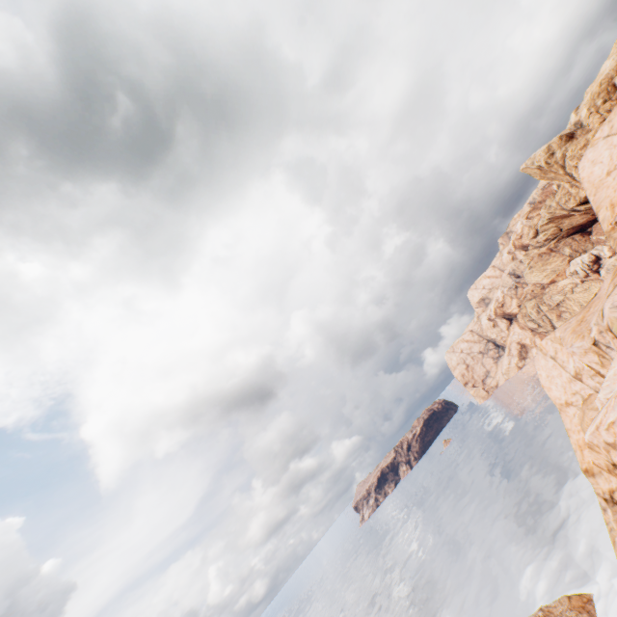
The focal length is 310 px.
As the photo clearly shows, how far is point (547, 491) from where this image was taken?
176 feet

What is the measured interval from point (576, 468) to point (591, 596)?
77.2ft

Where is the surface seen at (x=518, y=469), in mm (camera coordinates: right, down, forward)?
(46856, 35869, 68938)

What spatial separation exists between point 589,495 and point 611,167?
45344mm

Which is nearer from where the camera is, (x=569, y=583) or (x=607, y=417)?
(x=607, y=417)

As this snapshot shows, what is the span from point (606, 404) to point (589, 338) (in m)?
16.4

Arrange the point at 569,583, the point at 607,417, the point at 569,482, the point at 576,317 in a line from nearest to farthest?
the point at 607,417 < the point at 576,317 < the point at 569,583 < the point at 569,482

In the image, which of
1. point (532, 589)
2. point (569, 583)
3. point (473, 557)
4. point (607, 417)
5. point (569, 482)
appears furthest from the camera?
point (473, 557)

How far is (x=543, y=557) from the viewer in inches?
1702

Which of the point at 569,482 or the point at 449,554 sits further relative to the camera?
the point at 449,554

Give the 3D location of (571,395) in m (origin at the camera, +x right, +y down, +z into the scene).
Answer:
(27.78, 9.23, 32.62)

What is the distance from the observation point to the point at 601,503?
3175 centimetres

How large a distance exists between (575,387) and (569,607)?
24.0m

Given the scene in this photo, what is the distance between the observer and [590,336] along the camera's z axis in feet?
82.5

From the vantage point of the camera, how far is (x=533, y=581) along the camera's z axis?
41.6 metres

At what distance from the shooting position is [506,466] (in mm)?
75250

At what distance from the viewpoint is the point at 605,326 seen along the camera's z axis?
2197 centimetres

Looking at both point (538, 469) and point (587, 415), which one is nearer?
point (587, 415)

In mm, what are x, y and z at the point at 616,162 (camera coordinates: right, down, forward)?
(25398, -12043, 25438)

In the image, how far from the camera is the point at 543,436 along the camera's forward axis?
70062 millimetres

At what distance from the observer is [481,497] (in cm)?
7456

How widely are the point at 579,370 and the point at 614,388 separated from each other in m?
14.7

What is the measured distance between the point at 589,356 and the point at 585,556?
30.3 metres
